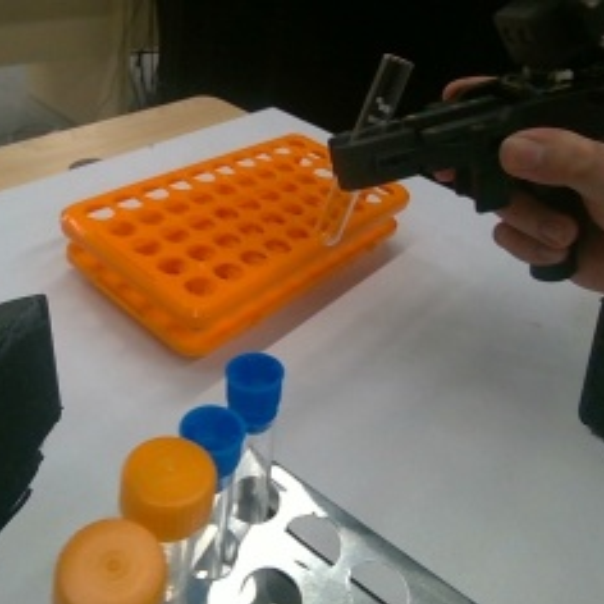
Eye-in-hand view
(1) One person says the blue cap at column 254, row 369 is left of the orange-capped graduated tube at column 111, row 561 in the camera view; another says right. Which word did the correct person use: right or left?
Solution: Right.
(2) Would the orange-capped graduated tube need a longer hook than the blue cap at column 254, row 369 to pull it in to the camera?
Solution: No.
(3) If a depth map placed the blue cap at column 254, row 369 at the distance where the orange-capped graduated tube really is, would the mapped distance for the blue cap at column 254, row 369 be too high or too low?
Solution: Too low.
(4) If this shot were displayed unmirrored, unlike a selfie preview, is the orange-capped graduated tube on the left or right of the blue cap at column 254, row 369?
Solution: Left.
